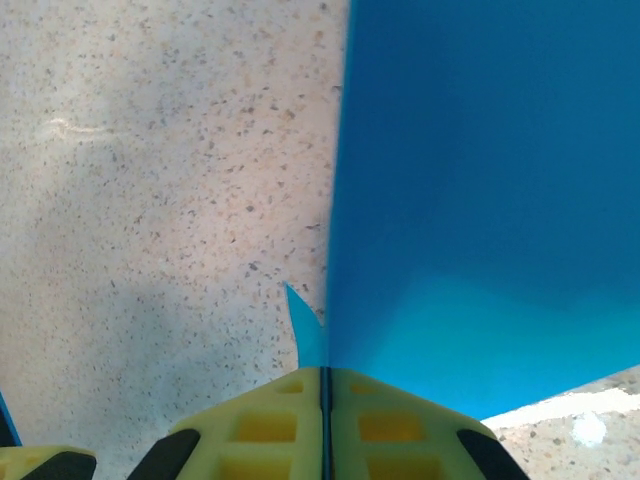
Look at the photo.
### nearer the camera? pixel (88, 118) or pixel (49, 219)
pixel (88, 118)

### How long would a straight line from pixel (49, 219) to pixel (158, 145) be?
about 0.161 metres

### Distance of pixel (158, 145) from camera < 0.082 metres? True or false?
false

